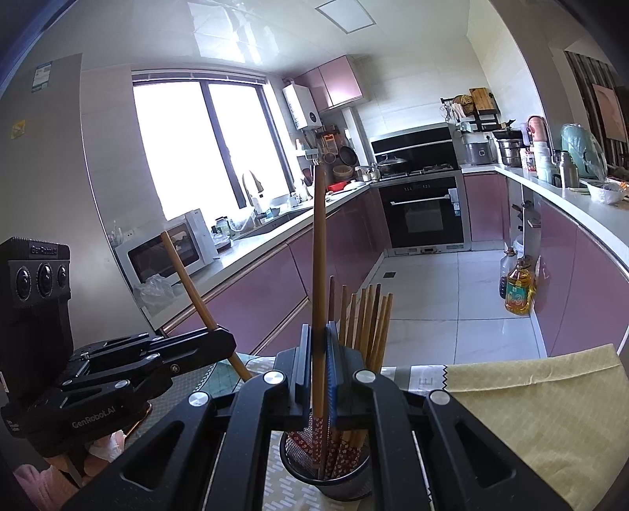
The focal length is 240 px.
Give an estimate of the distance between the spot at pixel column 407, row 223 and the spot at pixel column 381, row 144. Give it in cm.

94.7 cm

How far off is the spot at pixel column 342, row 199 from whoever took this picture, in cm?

168.4 cm

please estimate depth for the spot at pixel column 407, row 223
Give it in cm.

218.5 cm

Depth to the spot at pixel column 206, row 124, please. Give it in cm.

147.4 cm

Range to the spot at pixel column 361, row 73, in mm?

2016 mm

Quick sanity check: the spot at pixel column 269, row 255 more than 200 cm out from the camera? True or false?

False

